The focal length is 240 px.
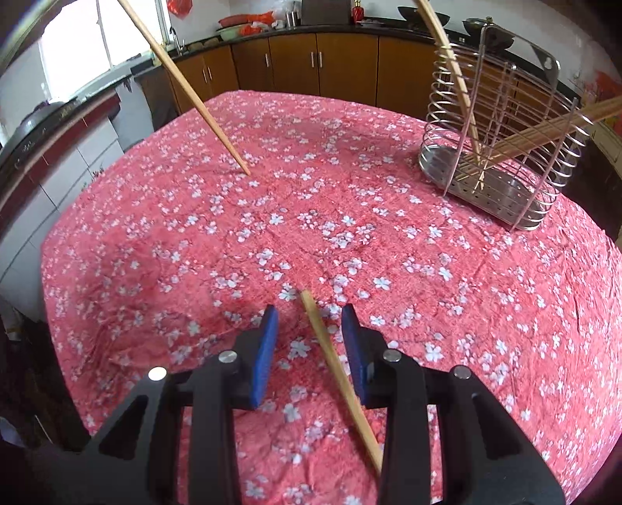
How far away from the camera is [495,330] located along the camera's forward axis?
11.6cm

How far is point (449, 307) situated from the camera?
13.0 centimetres

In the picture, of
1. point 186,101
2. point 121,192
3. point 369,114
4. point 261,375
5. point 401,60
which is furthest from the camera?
point 186,101

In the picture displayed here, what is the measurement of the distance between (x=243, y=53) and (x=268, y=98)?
153.0 centimetres

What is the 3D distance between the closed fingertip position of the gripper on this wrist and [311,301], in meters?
0.014

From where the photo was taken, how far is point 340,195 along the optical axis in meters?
0.191

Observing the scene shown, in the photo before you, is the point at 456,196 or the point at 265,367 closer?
the point at 265,367

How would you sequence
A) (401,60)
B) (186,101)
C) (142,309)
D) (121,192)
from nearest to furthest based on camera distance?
(142,309) < (121,192) < (401,60) < (186,101)

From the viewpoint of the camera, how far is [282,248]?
16.5 cm

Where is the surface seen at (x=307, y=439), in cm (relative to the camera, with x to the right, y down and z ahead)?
(-0.1, 9.5, 9.4)

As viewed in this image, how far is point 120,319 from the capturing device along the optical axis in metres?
0.137

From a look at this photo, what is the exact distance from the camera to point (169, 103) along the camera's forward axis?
4.015 ft

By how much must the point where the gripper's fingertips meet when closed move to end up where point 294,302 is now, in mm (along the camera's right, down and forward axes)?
(-11, -7, 12)

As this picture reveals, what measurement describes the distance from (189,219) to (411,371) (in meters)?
0.199

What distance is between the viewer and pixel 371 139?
0.811 ft

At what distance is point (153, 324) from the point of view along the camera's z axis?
0.443ft

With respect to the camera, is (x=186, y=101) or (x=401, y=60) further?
(x=186, y=101)

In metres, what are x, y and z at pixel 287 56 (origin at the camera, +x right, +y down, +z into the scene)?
(-0.143, -1.264, 1.142)

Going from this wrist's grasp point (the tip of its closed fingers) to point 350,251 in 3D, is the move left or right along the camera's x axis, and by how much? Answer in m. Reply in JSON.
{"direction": "right", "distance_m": 0.026}

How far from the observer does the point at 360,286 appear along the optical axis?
0.144m

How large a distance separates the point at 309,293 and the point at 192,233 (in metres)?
0.111

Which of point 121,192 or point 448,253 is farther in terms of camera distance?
point 121,192

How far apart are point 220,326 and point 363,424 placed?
0.327 feet

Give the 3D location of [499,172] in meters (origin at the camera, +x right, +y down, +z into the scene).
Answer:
(0.208, -0.090, 0.191)

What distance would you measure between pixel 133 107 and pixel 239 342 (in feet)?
7.132

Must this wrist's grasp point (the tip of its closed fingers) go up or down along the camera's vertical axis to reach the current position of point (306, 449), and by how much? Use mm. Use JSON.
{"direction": "down", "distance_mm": 63}

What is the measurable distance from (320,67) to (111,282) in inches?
59.96
